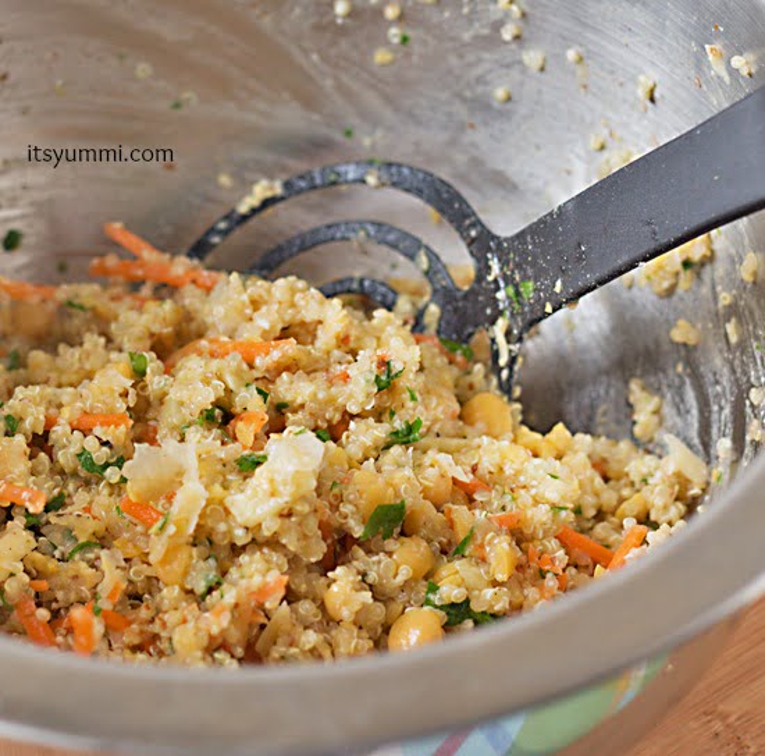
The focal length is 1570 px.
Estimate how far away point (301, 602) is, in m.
0.278
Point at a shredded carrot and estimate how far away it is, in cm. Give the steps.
Position in the image: (226, 350)
Edges: (164, 361), (294, 343)
Span in pixels = √((294 - 164)² + (361 - 343)²) = 131 px
Actual span ≈ 2.6 cm
Depth = focal length · actual span / span in pixels = 1570 · 2.6 / 131 = 31.2 cm
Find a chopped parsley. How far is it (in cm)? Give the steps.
Position in the image: (456, 609)
Edges: (426, 596), (491, 621)
Span in pixels = √((491 - 426)² + (621 - 596)²) = 70 px
Actual span ≈ 1.3 cm
Depth = focal length · actual span / span in pixels = 1570 · 1.3 / 70 = 29.2 cm
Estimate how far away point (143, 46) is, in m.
0.351
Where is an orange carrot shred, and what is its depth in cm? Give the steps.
Position in the image: (153, 272)
Edges: (91, 265), (219, 280)
Span in pixels = √((219 - 91)² + (280 - 265)²) = 129 px
Actual span ≈ 2.9 cm
Depth = focal length · actual span / span in pixels = 1570 · 2.9 / 129 = 35.3 cm
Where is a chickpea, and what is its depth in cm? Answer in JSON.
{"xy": [415, 630], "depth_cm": 27.4}
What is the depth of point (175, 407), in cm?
30.2
